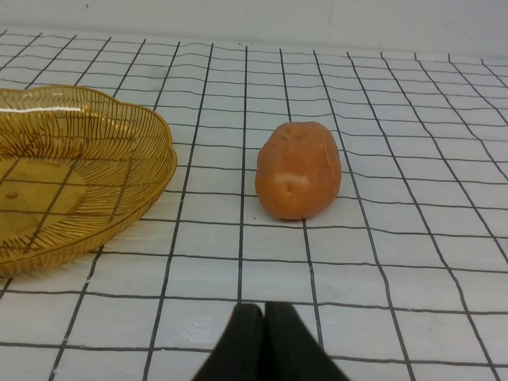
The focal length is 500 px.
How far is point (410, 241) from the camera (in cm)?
37.1
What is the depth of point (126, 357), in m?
0.271
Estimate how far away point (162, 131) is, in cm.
41.9
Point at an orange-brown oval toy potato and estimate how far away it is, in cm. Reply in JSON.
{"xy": [297, 169], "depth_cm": 35.2}
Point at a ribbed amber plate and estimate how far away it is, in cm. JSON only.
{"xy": [8, 178], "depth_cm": 40.6}
